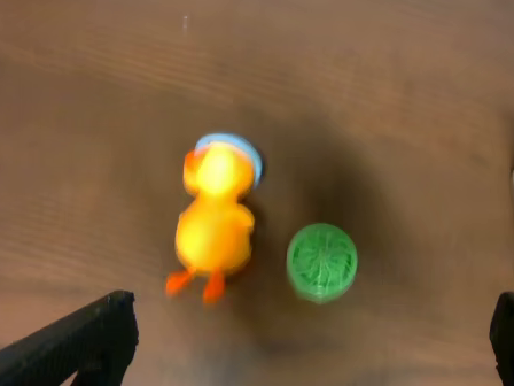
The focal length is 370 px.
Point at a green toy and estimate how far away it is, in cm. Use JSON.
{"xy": [322, 253], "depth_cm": 27.0}
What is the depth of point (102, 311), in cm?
8.2
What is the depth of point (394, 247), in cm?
30.7
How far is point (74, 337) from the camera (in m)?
0.07
